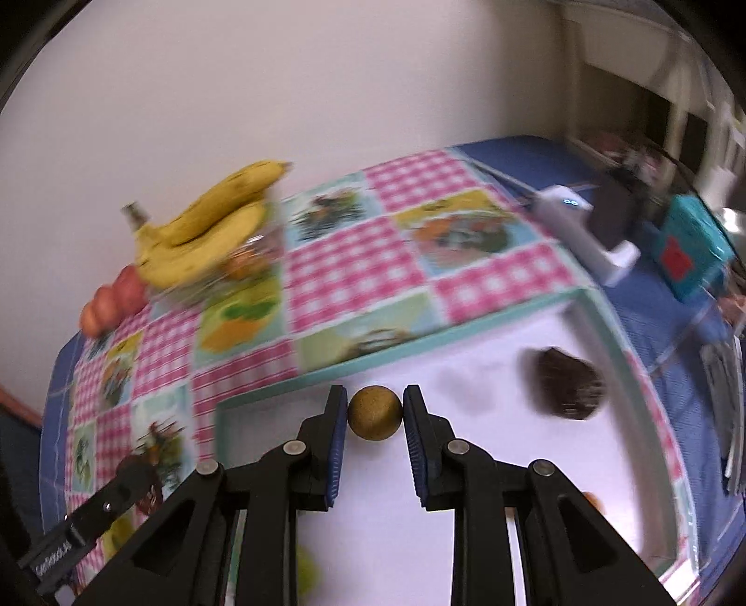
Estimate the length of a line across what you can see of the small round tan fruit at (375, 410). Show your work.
Real size: about 2.3 cm
Edge pixels: (375, 385), (375, 441)
Size in pixels = 441 - 385 = 56 px
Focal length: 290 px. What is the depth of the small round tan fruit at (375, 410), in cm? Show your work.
Distance from the camera = focal length * real size / size in pixels = 290 * 2.3 / 56 = 11.9 cm
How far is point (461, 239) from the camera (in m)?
0.239
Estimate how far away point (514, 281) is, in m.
0.204
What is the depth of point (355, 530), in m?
0.143
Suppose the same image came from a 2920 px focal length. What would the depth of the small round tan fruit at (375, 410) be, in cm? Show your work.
Distance from the camera = focal length * real size / size in pixels = 2920 * 2.3 / 56 = 119.9 cm
